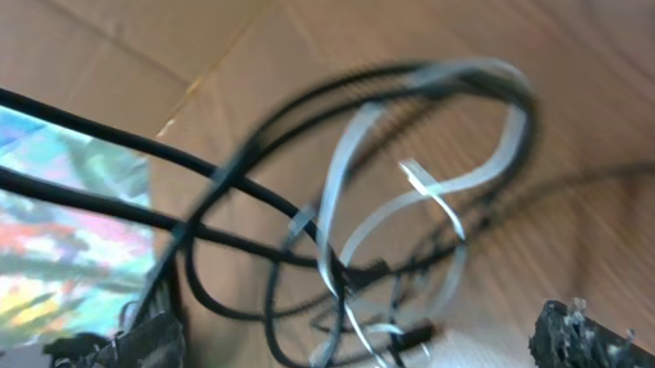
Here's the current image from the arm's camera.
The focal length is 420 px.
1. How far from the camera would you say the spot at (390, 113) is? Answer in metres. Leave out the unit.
0.477
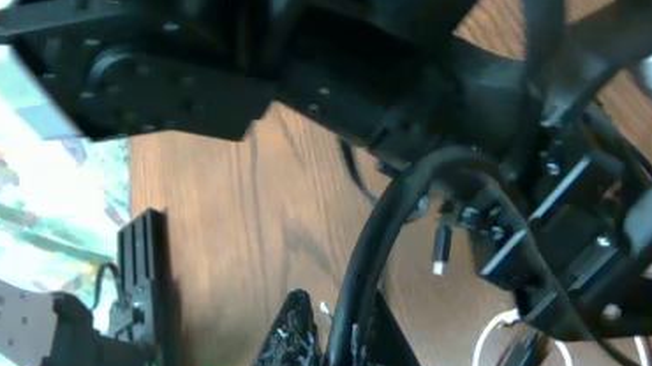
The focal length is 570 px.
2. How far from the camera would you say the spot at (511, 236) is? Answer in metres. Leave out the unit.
0.209
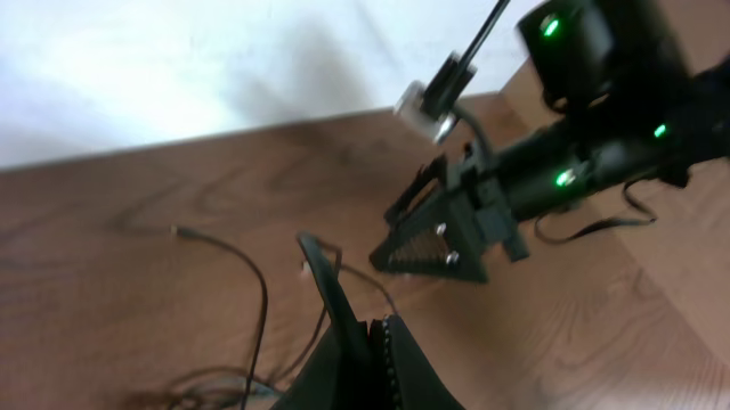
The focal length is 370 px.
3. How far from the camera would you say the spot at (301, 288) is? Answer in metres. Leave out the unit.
0.477
